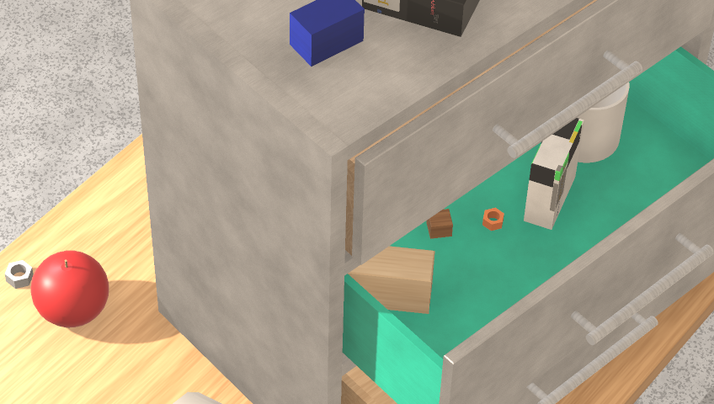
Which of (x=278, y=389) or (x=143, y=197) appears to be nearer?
(x=278, y=389)

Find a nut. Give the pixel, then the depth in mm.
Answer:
(492, 223), 1919 mm

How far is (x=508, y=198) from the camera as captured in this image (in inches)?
76.92

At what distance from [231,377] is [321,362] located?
0.721 ft

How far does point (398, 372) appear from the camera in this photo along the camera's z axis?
1.758 m

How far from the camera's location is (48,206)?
2.972m

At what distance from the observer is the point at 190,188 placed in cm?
183.5

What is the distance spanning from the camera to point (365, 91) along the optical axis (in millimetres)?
1628

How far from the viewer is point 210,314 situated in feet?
6.432

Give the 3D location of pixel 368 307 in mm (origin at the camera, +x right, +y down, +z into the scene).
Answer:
(10, 94, 1738)

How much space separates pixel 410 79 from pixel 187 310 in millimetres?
477

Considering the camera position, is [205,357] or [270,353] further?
[205,357]

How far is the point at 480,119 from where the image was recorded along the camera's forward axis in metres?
1.691

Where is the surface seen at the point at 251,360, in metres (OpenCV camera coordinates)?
(-0.105, 0.157, 1.939)

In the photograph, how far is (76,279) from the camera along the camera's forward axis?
200.4 cm

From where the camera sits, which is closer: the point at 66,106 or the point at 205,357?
the point at 205,357

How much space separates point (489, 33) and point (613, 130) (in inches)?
12.98

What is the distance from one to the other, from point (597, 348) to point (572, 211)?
15.0 centimetres

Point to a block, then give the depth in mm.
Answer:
[440,225], 1905 mm
